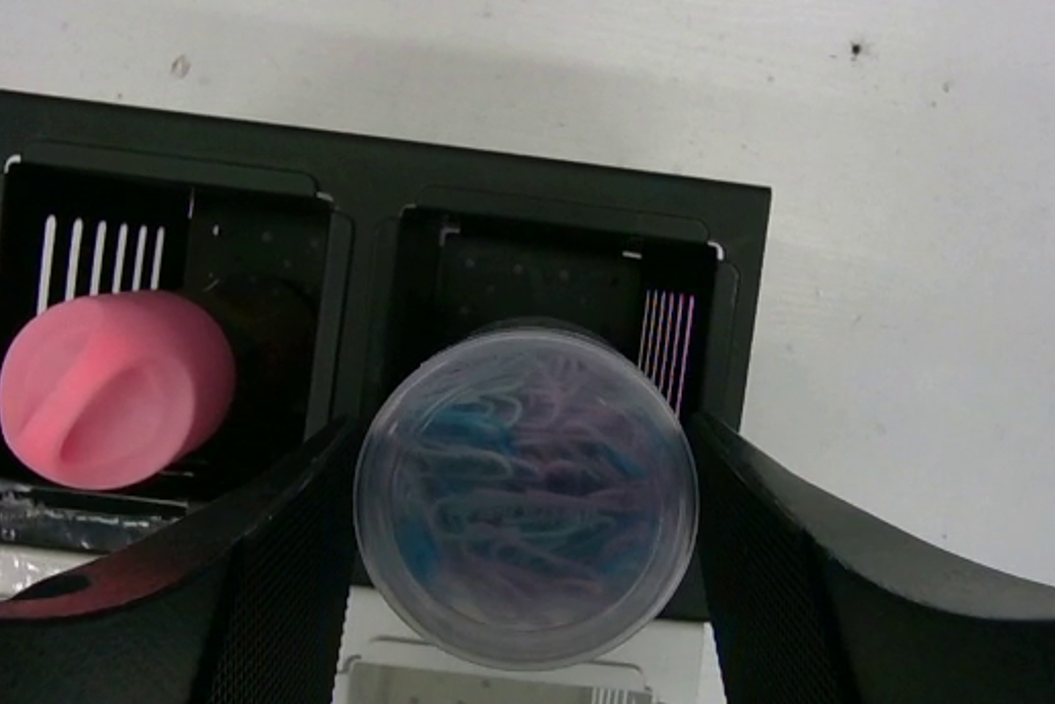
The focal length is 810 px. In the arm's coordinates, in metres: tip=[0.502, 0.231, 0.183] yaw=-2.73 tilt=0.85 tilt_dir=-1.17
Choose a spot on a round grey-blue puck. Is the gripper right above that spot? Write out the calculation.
Round grey-blue puck: at (529, 519)
Going straight down, the gripper lands at: (527, 412)
Offset right in the image: about 0.001 m
Offset up in the image: about -0.019 m
Image right, in the arm's axes = (cos(yaw), sin(yaw)) = (cos(-2.73), sin(-2.73)) = (-0.916, -0.400)
Image up, in the arm's axes = (-sin(yaw), cos(yaw)) = (0.400, -0.916)
Move = offset right * image right + offset up * image up = 0.001 * (-0.916, -0.400) + (-0.019) * (0.400, -0.916) = (-0.009, 0.017) m
Goal = tip + move = (0.502, 0.231) + (-0.009, 0.017) = (0.493, 0.248) m
Distance to move = sqrt((-0.009)^2 + 0.017^2) = 0.019 m
Lined up (within 0.02 m)? 0.019 < 0.02, so yes
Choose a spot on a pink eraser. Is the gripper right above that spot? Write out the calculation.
Pink eraser: at (117, 392)
Going straight down, the gripper lands at: (527, 412)
Offset right in the image: about -0.083 m
Offset up in the image: about 0.001 m
Image right, in the arm's axes = (cos(yaw), sin(yaw)) = (cos(-2.73), sin(-2.73)) = (-0.916, -0.400)
Image up, in the arm's axes = (-sin(yaw), cos(yaw)) = (0.400, -0.916)
Move = offset right * image right + offset up * image up = -0.083 * (-0.916, -0.400) + 0.001 * (0.400, -0.916) = (0.076, 0.032) m
Goal = tip + move = (0.502, 0.231) + (0.076, 0.032) = (0.578, 0.263) m
Distance to move = sqrt(0.076^2 + 0.032^2) = 0.082 m
Lined up (within 0.02 m)? 0.082 >= 0.02, so no
